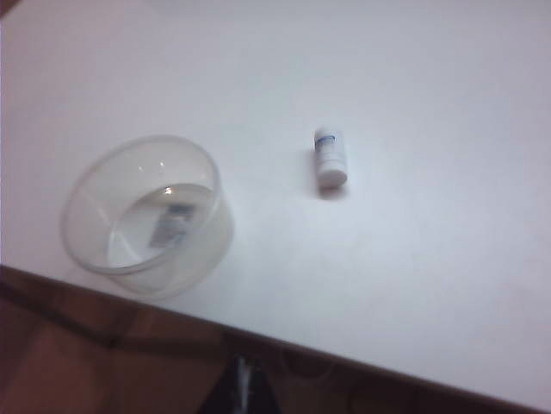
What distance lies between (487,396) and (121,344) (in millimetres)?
1146

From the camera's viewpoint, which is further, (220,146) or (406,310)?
(220,146)

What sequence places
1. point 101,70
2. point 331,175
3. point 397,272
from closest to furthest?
point 397,272, point 331,175, point 101,70

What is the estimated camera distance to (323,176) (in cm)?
40.8

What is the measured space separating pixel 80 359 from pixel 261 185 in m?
1.079

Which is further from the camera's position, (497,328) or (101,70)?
(101,70)

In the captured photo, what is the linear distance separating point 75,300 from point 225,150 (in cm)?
111.3

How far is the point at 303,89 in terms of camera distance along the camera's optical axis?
521mm

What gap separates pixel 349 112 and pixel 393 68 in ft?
0.303

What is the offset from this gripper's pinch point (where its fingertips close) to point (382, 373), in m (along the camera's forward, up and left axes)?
(0.223, -0.098, -0.092)

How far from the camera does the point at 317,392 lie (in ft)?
3.347

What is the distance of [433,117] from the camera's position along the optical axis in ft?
1.488

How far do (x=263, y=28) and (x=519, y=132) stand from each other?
0.395 meters

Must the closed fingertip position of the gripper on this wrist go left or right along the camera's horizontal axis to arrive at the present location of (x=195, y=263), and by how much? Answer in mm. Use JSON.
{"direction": "left", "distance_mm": 77}

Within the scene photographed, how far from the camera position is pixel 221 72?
0.572 meters

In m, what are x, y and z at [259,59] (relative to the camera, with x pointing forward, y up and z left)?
(0.572, 0.212, 0.030)

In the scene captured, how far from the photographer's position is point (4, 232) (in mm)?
477

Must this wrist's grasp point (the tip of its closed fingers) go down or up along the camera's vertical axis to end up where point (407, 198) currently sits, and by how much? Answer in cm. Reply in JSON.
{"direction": "up", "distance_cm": 4.4}

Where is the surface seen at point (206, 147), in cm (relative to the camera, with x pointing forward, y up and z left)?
(49.4, 7.3, 9.4)

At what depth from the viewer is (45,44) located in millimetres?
714

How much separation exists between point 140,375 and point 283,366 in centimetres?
42.0

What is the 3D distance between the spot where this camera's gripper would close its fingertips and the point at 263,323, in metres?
0.270

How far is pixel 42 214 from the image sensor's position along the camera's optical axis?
1.583ft

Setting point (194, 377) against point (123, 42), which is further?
point (194, 377)

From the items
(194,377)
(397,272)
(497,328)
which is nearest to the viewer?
(497,328)

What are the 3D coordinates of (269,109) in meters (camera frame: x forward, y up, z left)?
(0.511, 0.125, 0.014)

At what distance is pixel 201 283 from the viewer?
39.1 centimetres
